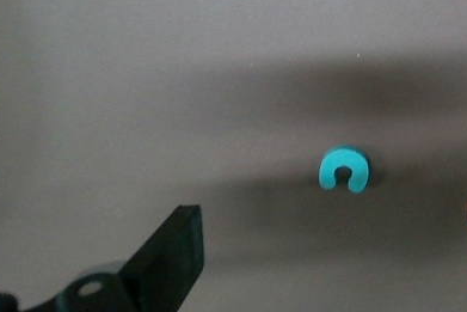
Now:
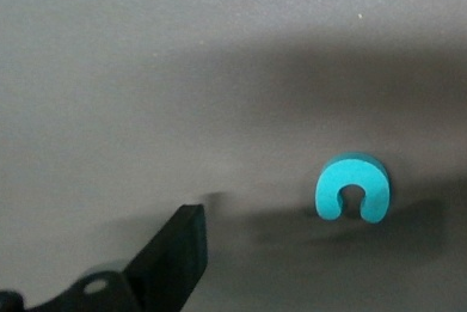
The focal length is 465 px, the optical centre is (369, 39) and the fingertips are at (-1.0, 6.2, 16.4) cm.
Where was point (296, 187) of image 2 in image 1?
[305, 165]
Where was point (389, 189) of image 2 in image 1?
[369, 171]
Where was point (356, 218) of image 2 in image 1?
[344, 189]
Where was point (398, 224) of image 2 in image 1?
[371, 193]
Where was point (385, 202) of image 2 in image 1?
[365, 179]
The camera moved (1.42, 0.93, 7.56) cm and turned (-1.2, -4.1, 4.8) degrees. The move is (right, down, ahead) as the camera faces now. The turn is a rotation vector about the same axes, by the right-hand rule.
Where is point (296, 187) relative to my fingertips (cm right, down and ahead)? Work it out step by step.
Match in image 1: (305, 165)
Lens distortion: small
With the camera's turn undone = (305, 165) rotated by (1.2, 4.1, -4.8) degrees = (349, 157)
Shift in x = 349 − 296 = 53 px
Pixels from centre = 349 − 369 = -20 px
Depth = (focal length × move right − pixels from centre × move ahead) / shift = (465 × 1.42 − (-20) × 7.56) / 53 = (660.3 − (-151.2)) / 53 = 811.5 / 53 = 15.3 cm
Right of the camera = (x − centre x) × depth / focal length = (296 − 369) × 15.3 / 465 = -2.4 cm
Down from the camera = (y − centre y) × depth / focal length = (187 − 39) × 15.3 / 465 = 4.9 cm
Offset = (right, down, depth) − fingertips = (-2.4, 4.9, 15.3) − (-1.0, 6.2, 16.4) = (-1.4, -1.3, -1.1) cm
Is that point where the fingertips would close? maybe
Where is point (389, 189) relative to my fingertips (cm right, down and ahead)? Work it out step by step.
Match in image 1: (369, 171)
Lens distortion: small
With the camera's turn undone = (369, 171) rotated by (1.2, 4.1, -4.8) degrees = (413, 159)
Shift in y = 159 − 189 = -30 px
Pixels from centre = 159 − 39 = 120 px
Depth = (focal length × move down − pixels from centre × move ahead) / shift = (465 × 0.93 − 120 × 7.56) / (-30) = (432.45 − 907.2) / (-30) = -474.75 / (-30) = 15.8 cm
Right of the camera = (x − centre x) × depth / focal length = (389 − 369) × 15.8 / 465 = 0.7 cm
Down from the camera = (y − centre y) × depth / focal length = (189 − 39) × 15.8 / 465 = 5.1 cm
Offset = (right, down, depth) − fingertips = (0.7, 5.1, 15.8) − (-1.0, 6.2, 16.4) = (1.7, -1.1, -0.6) cm
Is that point where the fingertips would close? maybe
